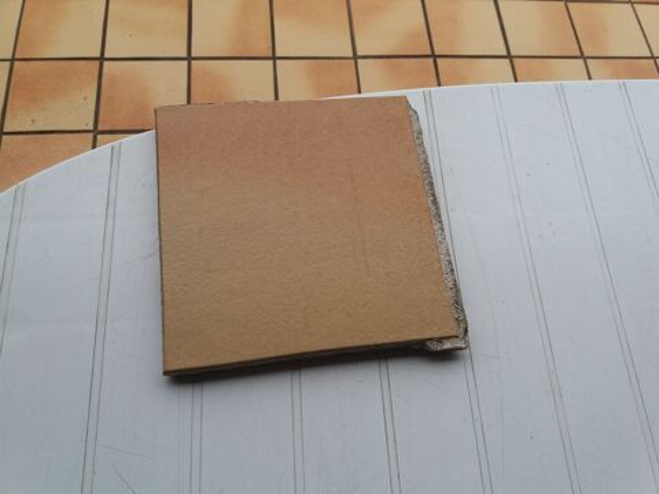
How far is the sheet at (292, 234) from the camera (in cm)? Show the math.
Edge pixels: (158, 234), (445, 234)
Real size ~ 21.5 cm
Apparent size = 445 - 158 = 287 px
Focal length ~ 530 px
Depth = focal length * real size / apparent size = 530 * 21.5 / 287 = 39.7 cm
